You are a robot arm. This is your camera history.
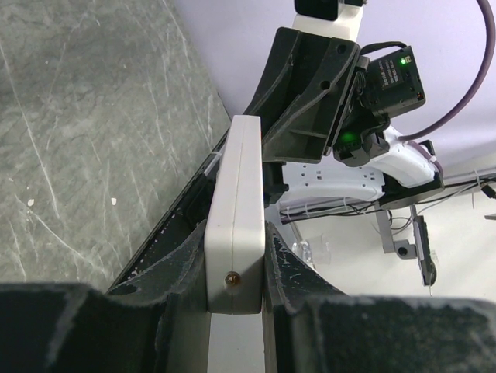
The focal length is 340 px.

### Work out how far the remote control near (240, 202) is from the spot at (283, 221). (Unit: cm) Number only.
84.6

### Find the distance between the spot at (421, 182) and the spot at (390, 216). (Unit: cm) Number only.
37.2

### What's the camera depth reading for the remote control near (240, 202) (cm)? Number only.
11.9

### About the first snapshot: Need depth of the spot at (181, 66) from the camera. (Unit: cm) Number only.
66.4

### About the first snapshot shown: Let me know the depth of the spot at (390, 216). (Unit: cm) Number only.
89.6

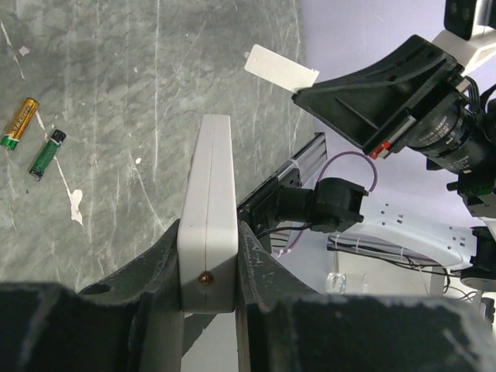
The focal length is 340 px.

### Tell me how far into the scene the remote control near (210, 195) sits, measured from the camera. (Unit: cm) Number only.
12.7

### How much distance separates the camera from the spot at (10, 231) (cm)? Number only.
24.9

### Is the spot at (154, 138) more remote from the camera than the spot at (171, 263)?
Yes.

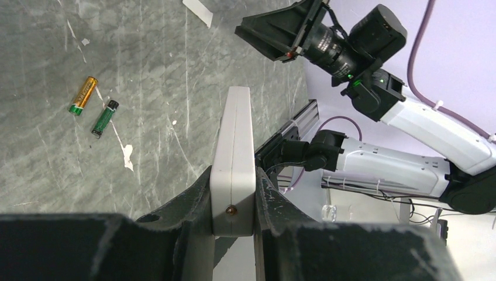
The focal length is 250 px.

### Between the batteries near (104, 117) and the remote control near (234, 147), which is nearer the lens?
remote control

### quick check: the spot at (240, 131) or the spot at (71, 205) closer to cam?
spot at (240, 131)

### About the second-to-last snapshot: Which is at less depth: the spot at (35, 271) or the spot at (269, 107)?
spot at (35, 271)

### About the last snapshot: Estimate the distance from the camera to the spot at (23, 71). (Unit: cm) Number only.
22.3

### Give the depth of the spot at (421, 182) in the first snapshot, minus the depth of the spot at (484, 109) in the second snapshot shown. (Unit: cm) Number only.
22.2

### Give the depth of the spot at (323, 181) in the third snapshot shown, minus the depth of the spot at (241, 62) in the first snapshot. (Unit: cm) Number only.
12.8

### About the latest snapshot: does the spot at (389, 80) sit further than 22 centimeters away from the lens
Yes.

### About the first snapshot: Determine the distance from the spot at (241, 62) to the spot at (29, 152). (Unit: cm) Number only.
54.5

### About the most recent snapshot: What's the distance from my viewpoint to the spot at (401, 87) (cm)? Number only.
41.5

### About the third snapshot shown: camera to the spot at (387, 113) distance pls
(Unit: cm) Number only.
41.5

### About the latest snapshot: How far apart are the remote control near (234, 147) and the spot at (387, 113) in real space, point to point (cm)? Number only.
38.4

